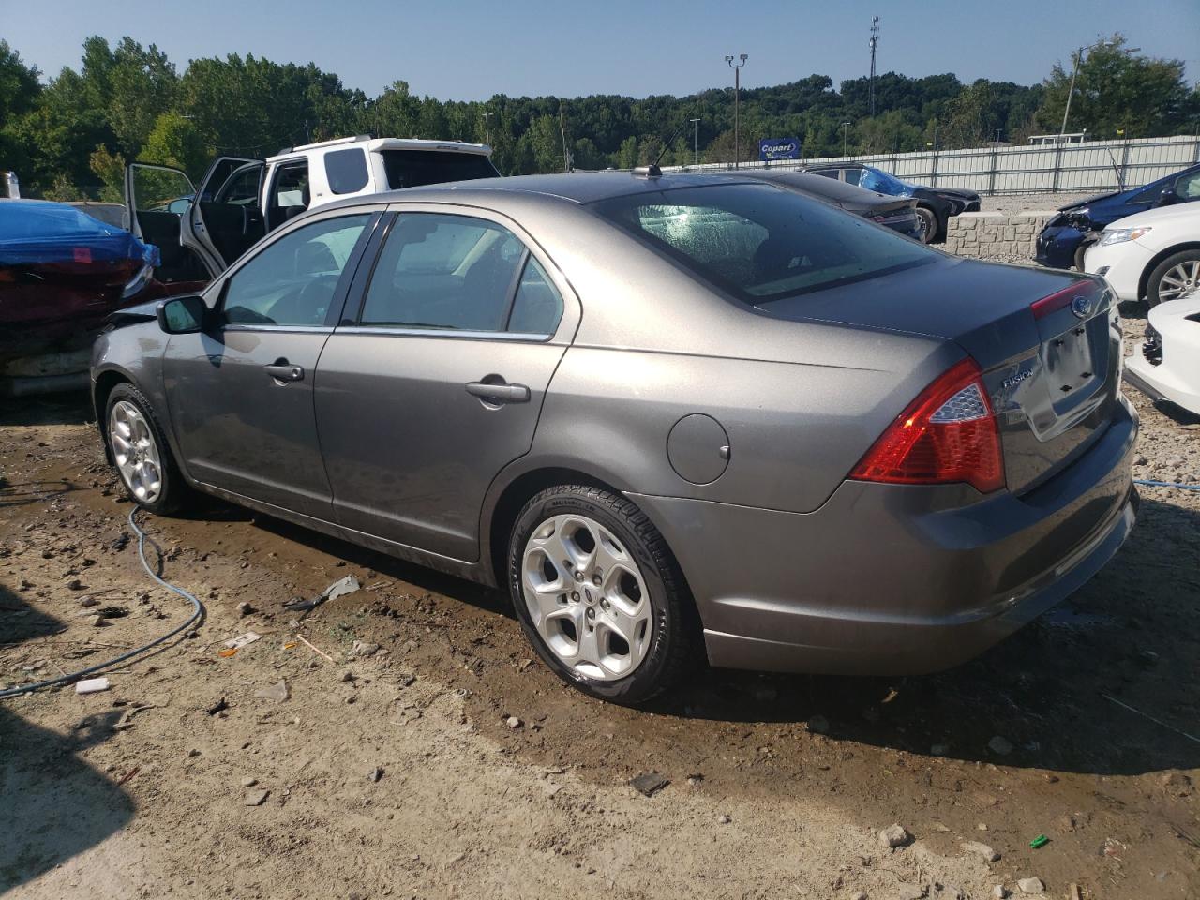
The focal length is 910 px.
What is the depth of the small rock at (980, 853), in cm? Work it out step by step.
Endpoints: (964, 842), (998, 860)
Actual size ≈ 9.5 cm
Apparent size = √((998 - 964)² + (860 - 842)²) = 38 px
Depth = focal length · actual size / apparent size = 910 · 9.5 / 38 = 227.5 cm
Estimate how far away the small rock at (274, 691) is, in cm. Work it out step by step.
Endpoints: (255, 697), (286, 682)
Actual size ≈ 12.0 cm
Apparent size = √((286 - 255)² + (697 - 682)²) = 34 px
Depth = focal length · actual size / apparent size = 910 · 12.0 / 34 = 321.2 cm
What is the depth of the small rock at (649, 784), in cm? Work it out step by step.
Endpoints: (628, 782), (671, 782)
Actual size ≈ 12.2 cm
Apparent size = 671 - 628 = 43 px
Depth = focal length · actual size / apparent size = 910 · 12.2 / 43 = 258.2 cm
